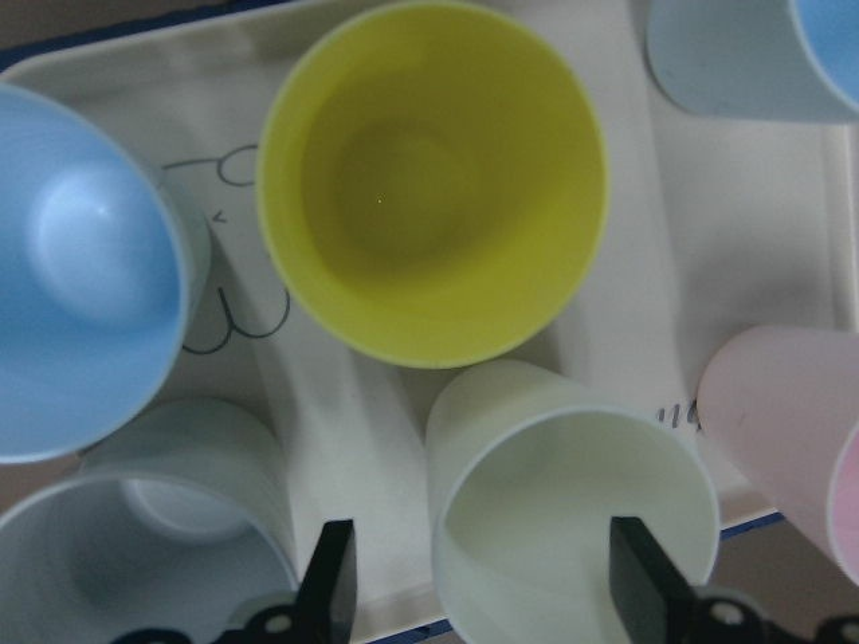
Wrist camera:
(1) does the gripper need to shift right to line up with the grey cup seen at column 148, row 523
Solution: no
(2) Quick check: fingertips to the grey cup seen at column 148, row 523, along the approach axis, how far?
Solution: Around 5.6 cm to go.
